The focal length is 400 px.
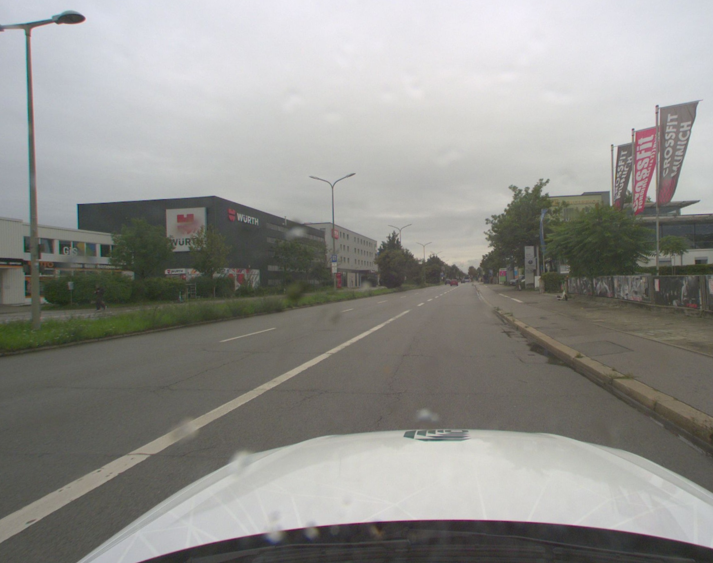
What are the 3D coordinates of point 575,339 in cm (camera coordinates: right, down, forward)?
(528, 139, 873)

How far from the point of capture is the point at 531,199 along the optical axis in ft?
128

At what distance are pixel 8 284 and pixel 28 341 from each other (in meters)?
40.2

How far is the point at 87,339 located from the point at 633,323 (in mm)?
15123

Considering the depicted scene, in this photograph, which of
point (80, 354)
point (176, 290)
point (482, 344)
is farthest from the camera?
point (176, 290)

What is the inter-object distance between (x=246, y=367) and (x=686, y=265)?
4398 cm

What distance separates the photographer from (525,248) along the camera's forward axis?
39.0 meters

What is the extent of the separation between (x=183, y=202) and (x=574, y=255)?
48464 mm

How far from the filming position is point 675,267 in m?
28.3

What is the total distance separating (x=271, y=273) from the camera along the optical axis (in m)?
65.9

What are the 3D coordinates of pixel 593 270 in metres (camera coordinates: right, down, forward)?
(11.42, -0.50, 17.29)

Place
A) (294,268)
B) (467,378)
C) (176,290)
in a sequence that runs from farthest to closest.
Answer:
(294,268), (176,290), (467,378)

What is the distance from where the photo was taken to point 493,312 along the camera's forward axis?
19.4 m

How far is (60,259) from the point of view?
1891 inches

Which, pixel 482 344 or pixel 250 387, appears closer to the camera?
pixel 250 387

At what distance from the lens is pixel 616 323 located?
10664 millimetres

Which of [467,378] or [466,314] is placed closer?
[467,378]

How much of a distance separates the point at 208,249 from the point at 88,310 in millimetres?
13568

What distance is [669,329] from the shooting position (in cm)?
859

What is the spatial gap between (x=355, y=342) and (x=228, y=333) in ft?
17.4

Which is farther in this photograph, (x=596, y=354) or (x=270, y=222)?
(x=270, y=222)

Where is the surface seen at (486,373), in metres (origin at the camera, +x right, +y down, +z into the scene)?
(2.30, 1.59, 6.67)

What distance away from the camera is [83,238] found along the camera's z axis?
5043 centimetres
